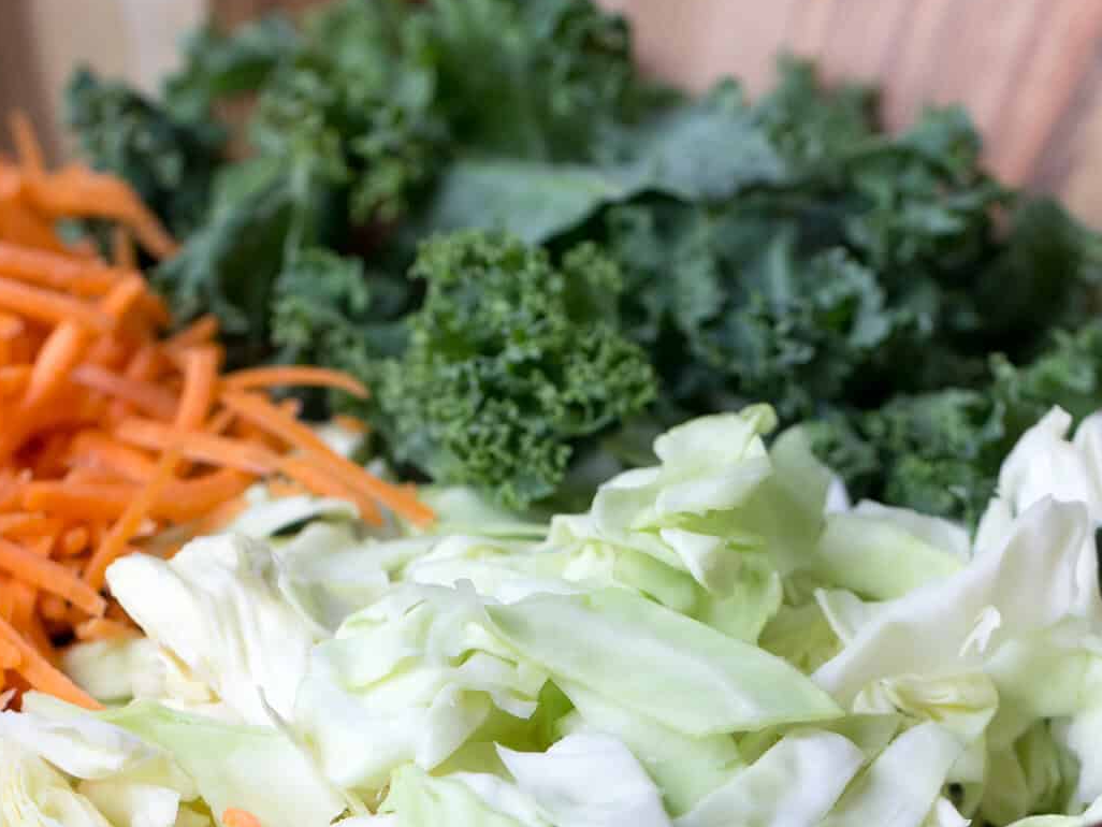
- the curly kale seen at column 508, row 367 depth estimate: 34.4 cm
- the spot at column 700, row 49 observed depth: 46.2 cm
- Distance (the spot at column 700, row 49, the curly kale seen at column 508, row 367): 15.4 cm
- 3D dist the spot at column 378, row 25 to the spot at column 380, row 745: 22.2 cm
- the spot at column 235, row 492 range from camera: 35.4 cm
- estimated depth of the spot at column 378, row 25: 45.4 cm
